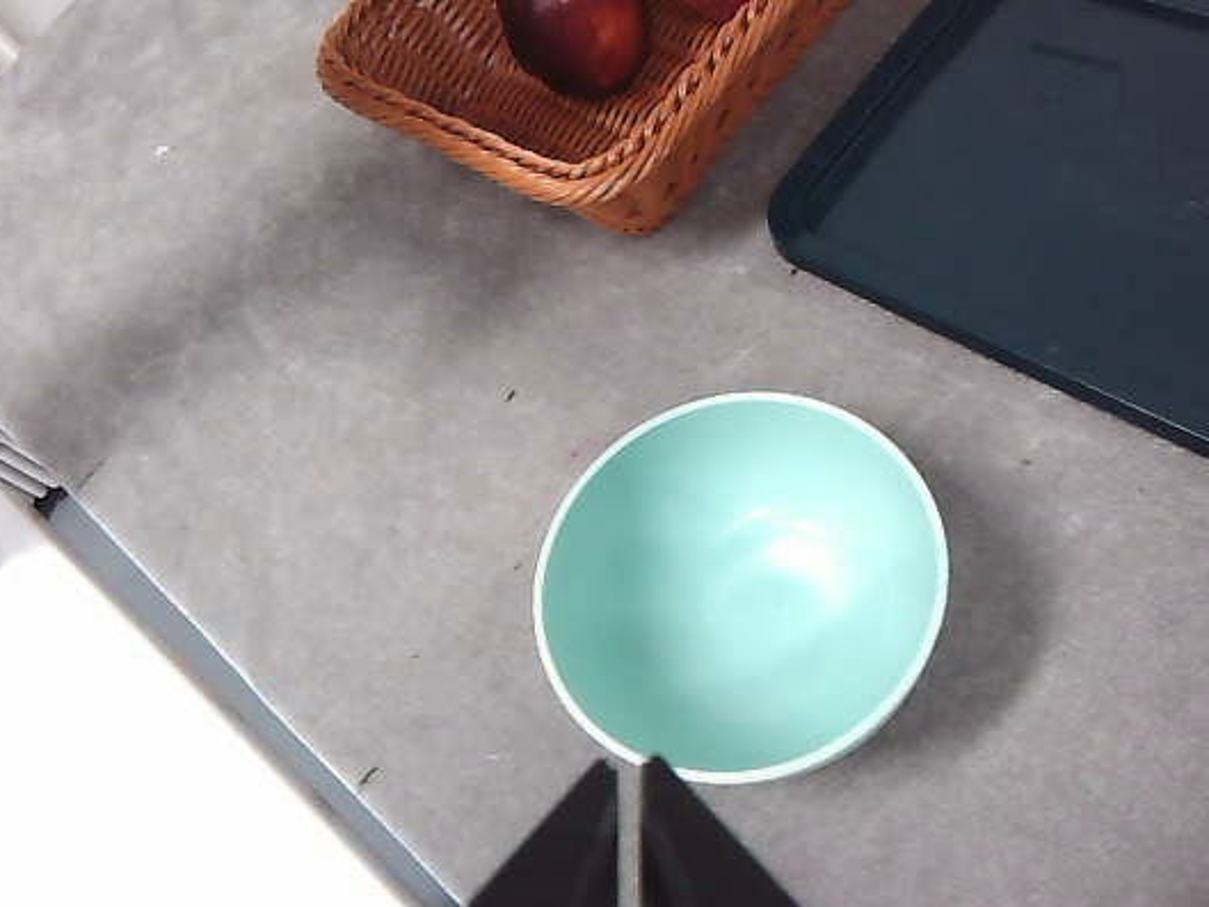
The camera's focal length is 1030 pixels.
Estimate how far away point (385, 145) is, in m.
0.51
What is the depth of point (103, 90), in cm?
61.4
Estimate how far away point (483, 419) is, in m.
0.42
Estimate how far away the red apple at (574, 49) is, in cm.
43.5
